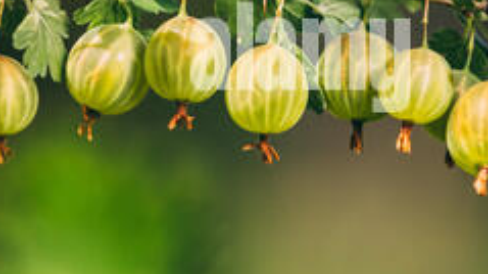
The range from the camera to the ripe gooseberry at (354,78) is 10 in.
